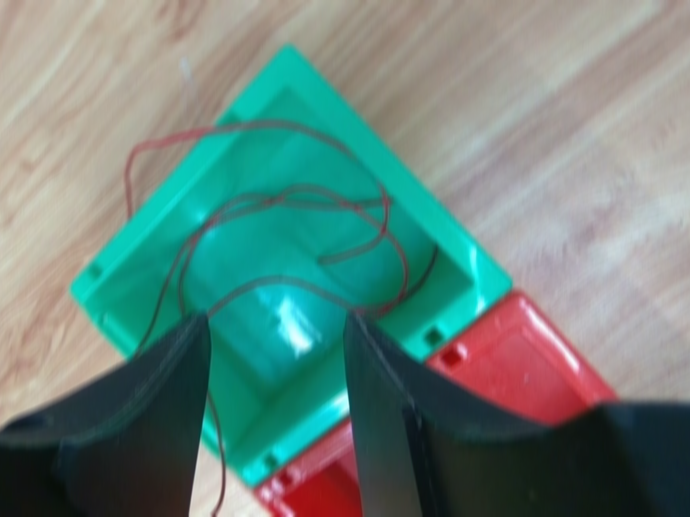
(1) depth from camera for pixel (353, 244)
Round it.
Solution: 0.27 metres
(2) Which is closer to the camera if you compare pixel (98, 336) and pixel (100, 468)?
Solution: pixel (100, 468)
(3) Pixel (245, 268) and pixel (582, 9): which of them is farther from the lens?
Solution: pixel (245, 268)
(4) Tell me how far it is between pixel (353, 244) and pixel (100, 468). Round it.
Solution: 0.22 metres
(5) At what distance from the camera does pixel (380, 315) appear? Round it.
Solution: 0.28 metres
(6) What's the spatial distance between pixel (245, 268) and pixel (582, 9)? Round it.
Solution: 0.20 metres
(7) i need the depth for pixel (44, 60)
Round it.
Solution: 0.28 metres
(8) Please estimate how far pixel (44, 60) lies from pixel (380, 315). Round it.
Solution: 0.24 metres
